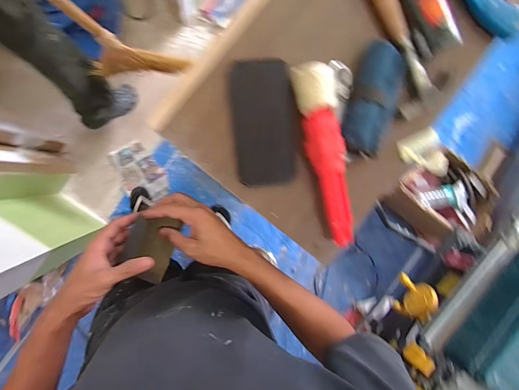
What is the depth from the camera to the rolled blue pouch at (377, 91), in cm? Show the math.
Opposite edges: (386, 40), (358, 155)
Real size parallel to the image plane: about 16.3 cm
Size in the image = sqrt((386 - 358)^2 + (155 - 40)^2) = 118 px
Focal length: about 310 px
Depth = focal length * real size / size in the image = 310 * 16.3 / 118 = 42.8 cm
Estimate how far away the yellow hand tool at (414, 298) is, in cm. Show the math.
Opposite edges: (399, 282), (438, 300)
Real size parallel to the image plane: about 13.1 cm
Size in the image = sqrt((438 - 399)^2 + (300 - 282)^2) = 43 px
Depth = focal length * real size / size in the image = 310 * 13.1 / 43 = 94.4 cm
